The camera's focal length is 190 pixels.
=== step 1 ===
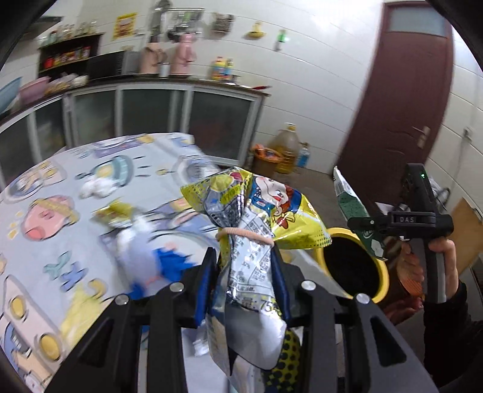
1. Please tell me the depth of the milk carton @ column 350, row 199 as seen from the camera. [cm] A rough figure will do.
It's 26 cm away.
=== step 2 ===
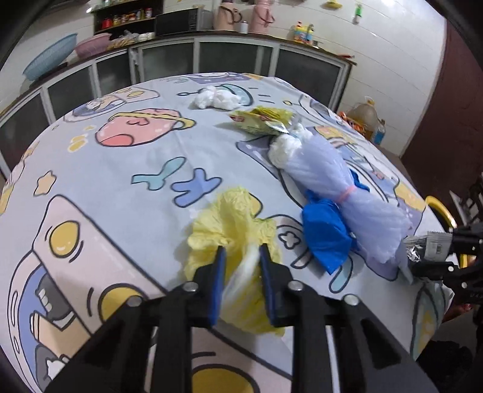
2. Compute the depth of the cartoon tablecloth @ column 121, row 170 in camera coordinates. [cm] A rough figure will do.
That's 19 cm.
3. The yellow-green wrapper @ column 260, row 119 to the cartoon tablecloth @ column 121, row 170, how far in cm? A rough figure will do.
19 cm
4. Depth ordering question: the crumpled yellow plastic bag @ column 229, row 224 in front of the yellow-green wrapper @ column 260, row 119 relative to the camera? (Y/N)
Y.
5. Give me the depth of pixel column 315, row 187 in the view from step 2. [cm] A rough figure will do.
Somewhere near 18 cm.
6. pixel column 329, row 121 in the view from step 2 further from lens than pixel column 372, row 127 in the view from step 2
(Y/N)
N.
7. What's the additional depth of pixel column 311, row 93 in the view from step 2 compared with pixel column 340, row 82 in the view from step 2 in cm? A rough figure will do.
Approximately 16 cm.
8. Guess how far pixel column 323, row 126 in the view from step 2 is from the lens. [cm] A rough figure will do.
It's roughly 33 cm from the lens.
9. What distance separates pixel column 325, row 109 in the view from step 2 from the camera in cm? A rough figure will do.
Its depth is about 40 cm.
